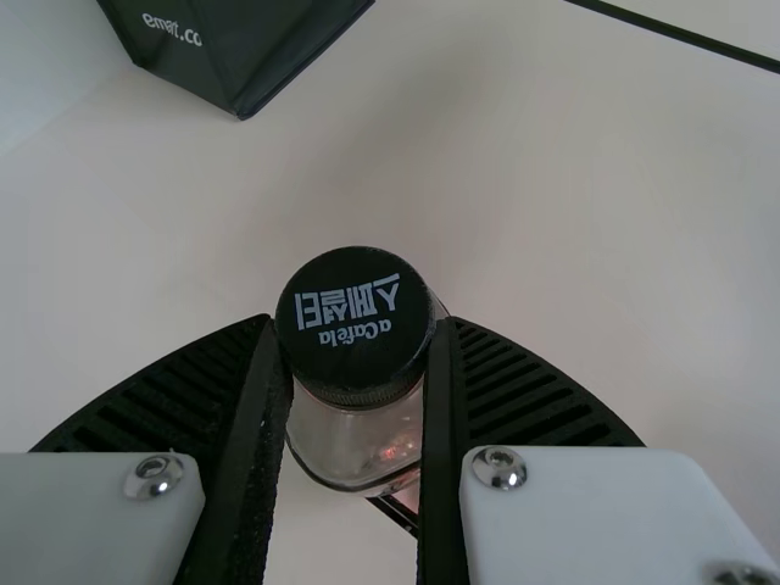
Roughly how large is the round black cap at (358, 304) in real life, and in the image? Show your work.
True size ≈ 4.2 cm
Edges: (334, 405), (372, 247)
Apparent size = √((372 - 334)² + (405 - 247)²) = 163 px
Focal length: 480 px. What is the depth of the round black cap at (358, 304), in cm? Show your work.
Depth = focal length · true size / apparent size = 480 · 4.2 / 163 = 12.4 cm
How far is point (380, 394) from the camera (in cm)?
11.3
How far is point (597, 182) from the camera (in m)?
0.35
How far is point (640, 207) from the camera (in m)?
0.34
